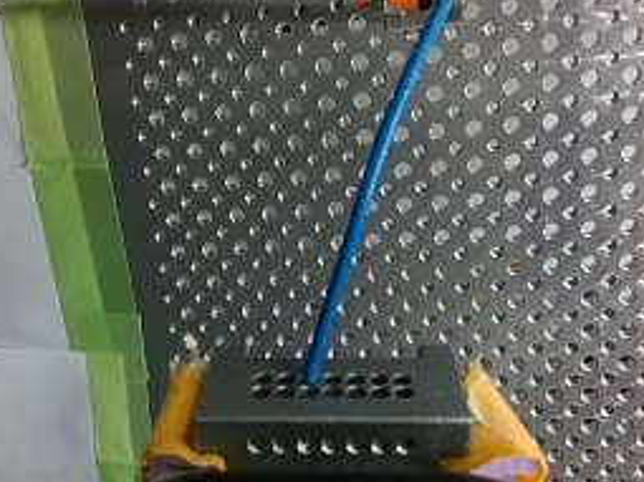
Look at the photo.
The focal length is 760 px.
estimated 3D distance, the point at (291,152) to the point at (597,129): 16.6 cm
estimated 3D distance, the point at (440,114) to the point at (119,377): 26.3 cm
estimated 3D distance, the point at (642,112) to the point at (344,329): 20.4 cm
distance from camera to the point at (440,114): 42.0 cm
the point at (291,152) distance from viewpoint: 43.9 cm
